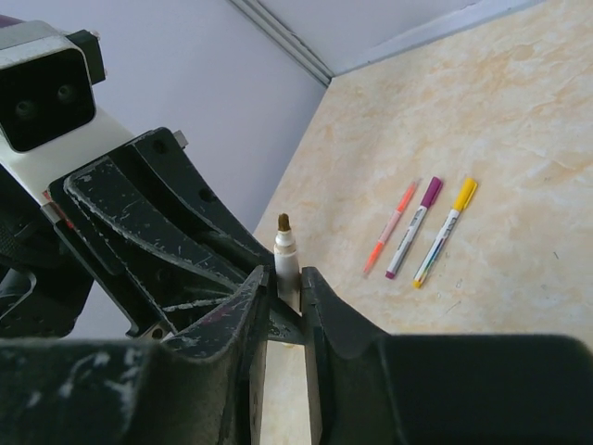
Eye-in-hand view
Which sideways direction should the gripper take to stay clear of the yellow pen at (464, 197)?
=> Left.
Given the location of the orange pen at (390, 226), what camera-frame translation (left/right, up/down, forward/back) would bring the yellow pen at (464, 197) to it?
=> Left 6.6 centimetres, down 3.4 centimetres, forward 7.5 centimetres.
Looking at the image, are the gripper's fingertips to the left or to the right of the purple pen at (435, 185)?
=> Left.
